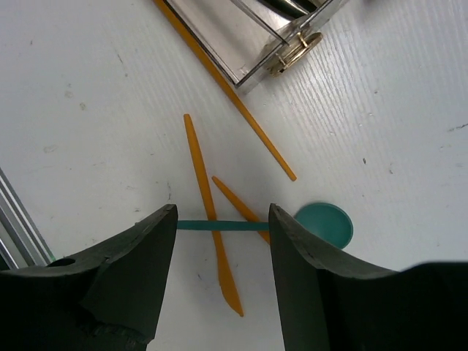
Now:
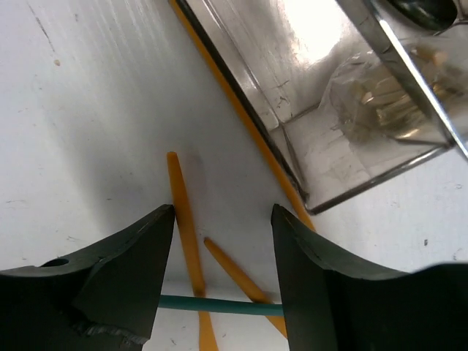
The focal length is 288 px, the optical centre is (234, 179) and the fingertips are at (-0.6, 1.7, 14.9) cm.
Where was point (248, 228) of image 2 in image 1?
[240, 164]
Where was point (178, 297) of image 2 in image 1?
[197, 221]
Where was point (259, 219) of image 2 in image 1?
[246, 157]
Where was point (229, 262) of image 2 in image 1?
[231, 194]
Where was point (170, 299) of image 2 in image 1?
[192, 224]
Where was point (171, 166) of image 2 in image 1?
[186, 124]
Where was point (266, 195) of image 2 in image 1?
[248, 139]
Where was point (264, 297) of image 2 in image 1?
[255, 218]
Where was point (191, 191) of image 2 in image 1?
[200, 142]
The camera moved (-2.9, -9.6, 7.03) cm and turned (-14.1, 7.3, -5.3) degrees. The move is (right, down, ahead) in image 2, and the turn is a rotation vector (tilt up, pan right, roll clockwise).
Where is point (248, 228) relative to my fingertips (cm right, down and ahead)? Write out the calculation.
Match in image 1: (240, 164)
Lens distortion: small
Without the rotation = (240, 164) rotated by (14.1, -7.3, 5.3) degrees = (207, 89)
Disparity in y = 89 − 228 = -139 px
Pixels from centre = 89 − 179 = -90 px
Depth = (focal length × move down − pixels from centre × move ahead) / disparity = (288 × (-9.6) − (-90) × 7.03) / (-139) = (-2764.8 − (-632.7)) / (-139) = -2132.1 / (-139) = 15.3 cm
Right of the camera = (x − centre x) × depth / focal length = (248 − 234) × 15.3 / 288 = 0.7 cm
Down from the camera = (y − centre y) × depth / focal length = (228 − 179) × 15.3 / 288 = 2.6 cm
Offset = (right, down, depth) − fingertips = (0.7, 2.6, 15.3) − (-0.6, 1.7, 14.9) = (1.3, 0.9, 0.4) cm
Between the fingers? yes
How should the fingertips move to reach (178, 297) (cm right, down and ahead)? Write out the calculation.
Match in image 1: (197, 221)
Lens distortion: small
Without the rotation = (197, 221) rotated by (14.1, -7.3, 5.3) degrees = (158, 144)
Disparity in y = 144 − 297 = -153 px
Pixels from centre = 144 − 179 = -35 px
Depth = (focal length × move down − pixels from centre × move ahead) / disparity = (288 × (-9.6) − (-35) × 7.03) / (-153) = (-2764.8 − (-246.05)) / (-153) = -2518.75 / (-153) = 16.5 cm
Right of the camera = (x − centre x) × depth / focal length = (178 − 234) × 16.5 / 288 = -3.2 cm
Down from the camera = (y − centre y) × depth / focal length = (297 − 179) × 16.5 / 288 = 6.8 cm
Offset = (right, down, depth) − fingertips = (-3.2, 6.8, 16.5) − (-0.6, 1.7, 14.9) = (-2.6, 5.1, 1.6) cm
Between the fingers? no
